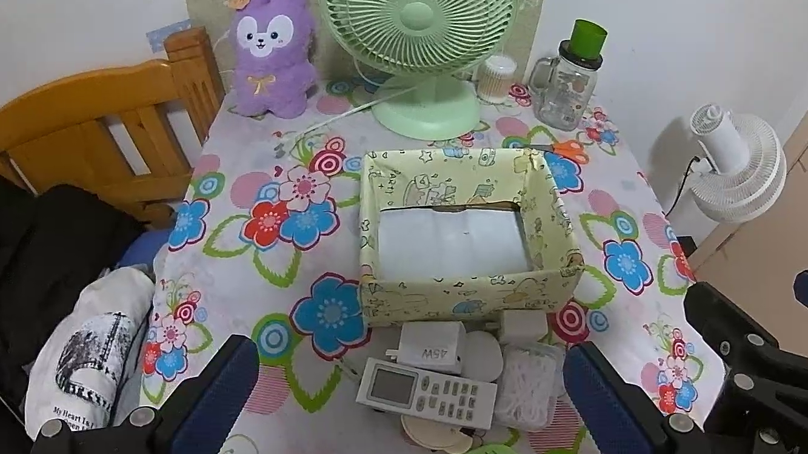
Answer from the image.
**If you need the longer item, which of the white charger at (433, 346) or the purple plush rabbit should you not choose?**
the white charger

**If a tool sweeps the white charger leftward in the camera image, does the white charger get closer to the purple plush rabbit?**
yes

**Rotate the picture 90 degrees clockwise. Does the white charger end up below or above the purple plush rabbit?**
below

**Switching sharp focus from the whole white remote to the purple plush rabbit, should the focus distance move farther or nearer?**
farther

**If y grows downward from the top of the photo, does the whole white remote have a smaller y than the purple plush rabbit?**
no

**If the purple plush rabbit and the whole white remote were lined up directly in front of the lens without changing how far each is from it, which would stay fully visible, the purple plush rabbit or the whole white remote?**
the whole white remote

